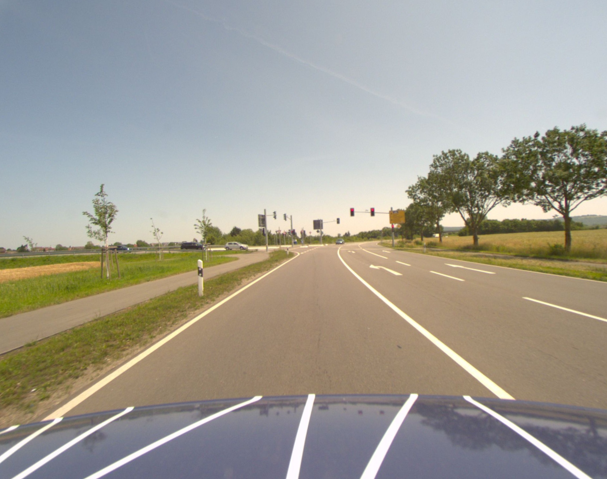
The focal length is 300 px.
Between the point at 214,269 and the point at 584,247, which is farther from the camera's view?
the point at 584,247

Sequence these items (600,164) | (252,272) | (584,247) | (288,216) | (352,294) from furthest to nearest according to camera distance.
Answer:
1. (288,216)
2. (584,247)
3. (600,164)
4. (252,272)
5. (352,294)

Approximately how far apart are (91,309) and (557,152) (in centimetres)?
2778

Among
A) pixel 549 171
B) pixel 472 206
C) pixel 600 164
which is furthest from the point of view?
pixel 472 206

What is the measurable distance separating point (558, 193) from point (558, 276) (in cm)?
1475

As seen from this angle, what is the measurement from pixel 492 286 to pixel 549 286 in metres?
1.82

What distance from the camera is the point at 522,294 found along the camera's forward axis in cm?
805

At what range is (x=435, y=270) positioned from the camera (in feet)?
46.5

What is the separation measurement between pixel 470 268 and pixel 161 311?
46.5 feet

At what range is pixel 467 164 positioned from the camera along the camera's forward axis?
110ft

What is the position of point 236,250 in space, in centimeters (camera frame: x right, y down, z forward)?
(-1052, 177, 4798)

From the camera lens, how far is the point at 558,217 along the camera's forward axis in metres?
22.0

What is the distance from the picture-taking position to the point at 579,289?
8599 mm

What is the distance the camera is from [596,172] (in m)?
18.9

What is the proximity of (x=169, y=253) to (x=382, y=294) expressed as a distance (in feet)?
153

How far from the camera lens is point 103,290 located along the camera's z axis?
13014mm

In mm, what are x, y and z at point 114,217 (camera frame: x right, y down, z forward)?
(-9454, -1093, 15489)

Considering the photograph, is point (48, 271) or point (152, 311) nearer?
point (152, 311)

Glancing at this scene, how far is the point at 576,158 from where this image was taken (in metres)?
19.2

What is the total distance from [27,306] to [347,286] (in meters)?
10.5

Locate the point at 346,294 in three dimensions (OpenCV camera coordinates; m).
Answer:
(1.27, 1.62, 8.76)

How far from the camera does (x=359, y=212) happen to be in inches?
1848
